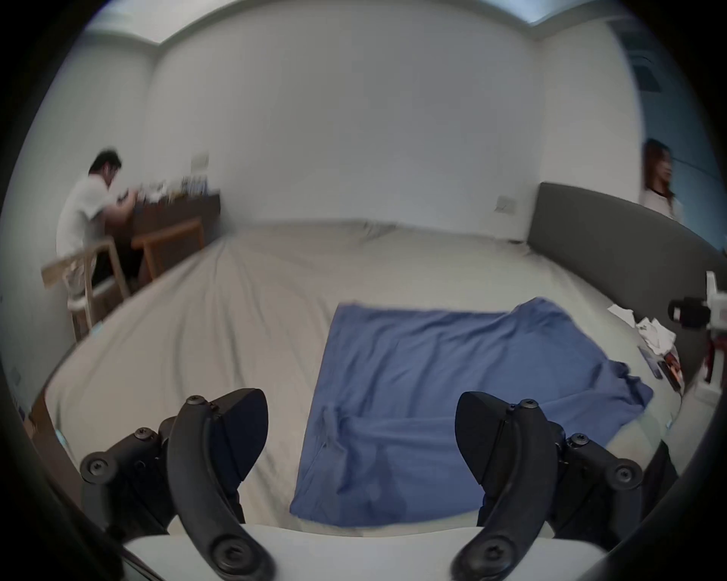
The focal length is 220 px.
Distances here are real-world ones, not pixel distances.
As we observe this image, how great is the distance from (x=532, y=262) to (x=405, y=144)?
1.09 meters

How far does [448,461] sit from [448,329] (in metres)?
0.29

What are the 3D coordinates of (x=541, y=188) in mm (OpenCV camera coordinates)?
(1216, -708, 1036)

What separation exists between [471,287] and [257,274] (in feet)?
2.35

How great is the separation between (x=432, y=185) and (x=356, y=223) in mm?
543

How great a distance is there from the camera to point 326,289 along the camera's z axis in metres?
0.59

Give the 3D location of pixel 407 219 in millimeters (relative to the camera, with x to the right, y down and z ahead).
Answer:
(276, -457, 1309)

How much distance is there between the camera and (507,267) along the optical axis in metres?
0.94

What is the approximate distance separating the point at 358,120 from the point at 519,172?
3.789 feet

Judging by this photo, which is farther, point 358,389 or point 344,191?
point 344,191

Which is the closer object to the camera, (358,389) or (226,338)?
(358,389)

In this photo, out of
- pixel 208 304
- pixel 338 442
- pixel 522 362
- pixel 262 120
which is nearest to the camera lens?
pixel 338 442

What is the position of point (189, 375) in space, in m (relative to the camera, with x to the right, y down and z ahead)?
(-0.304, 0.147, 0.275)

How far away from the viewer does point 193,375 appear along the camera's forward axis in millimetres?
279

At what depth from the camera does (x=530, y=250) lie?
1207 mm

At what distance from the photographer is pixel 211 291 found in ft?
1.72

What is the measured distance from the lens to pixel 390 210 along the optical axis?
1.28 meters

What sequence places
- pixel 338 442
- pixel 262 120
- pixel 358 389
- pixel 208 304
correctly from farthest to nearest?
1. pixel 262 120
2. pixel 208 304
3. pixel 358 389
4. pixel 338 442

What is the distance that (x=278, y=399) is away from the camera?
28.0cm

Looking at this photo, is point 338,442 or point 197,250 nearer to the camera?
point 338,442

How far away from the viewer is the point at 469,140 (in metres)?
1.05

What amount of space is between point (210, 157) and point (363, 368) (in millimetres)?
1634

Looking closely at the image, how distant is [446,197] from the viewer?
1.24 metres
